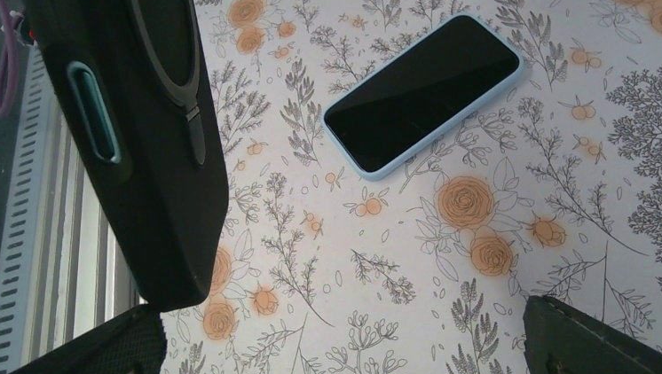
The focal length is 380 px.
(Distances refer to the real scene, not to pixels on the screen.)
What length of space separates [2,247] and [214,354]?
0.251 m

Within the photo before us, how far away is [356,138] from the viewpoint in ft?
0.964

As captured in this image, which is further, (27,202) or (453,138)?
(27,202)

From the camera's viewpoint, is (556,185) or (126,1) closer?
(126,1)

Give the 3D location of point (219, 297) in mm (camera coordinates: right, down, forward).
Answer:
(-86, 85, 295)

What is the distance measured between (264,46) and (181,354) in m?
0.278

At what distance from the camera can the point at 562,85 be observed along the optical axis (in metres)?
0.276

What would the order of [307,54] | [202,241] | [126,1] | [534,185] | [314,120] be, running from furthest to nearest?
[307,54] > [314,120] > [534,185] > [202,241] > [126,1]

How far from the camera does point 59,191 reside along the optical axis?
0.371 metres

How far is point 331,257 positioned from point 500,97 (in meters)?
0.176

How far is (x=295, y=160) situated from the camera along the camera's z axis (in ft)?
1.037

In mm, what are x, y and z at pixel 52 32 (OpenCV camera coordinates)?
(-48, -27, 66)

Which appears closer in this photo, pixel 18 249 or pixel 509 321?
pixel 509 321

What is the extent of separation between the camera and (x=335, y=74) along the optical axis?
33.4cm

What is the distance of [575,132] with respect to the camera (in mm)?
262

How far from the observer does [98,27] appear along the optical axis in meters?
0.068

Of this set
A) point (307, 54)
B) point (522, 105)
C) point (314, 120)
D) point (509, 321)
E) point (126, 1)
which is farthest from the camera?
point (307, 54)

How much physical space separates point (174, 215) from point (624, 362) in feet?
0.299

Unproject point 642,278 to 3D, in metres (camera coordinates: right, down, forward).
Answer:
(0.189, 0.056, 0.223)

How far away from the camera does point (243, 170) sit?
1.072ft

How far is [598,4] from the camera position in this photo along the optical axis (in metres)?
0.289

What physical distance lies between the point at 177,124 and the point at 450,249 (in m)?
0.210

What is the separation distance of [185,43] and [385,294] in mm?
205
